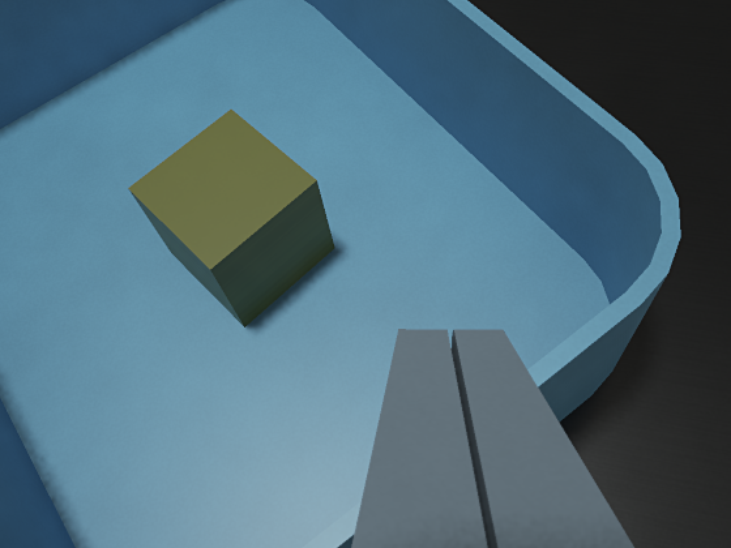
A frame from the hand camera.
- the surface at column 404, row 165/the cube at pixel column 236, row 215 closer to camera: The cube at pixel column 236, row 215.
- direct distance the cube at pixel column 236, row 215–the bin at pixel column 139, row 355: 5.3 centimetres.
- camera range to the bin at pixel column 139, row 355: 20.4 centimetres.
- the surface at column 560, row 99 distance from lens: 16.9 centimetres.
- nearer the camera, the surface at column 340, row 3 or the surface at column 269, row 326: The surface at column 269, row 326.
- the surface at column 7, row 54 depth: 23.0 centimetres.
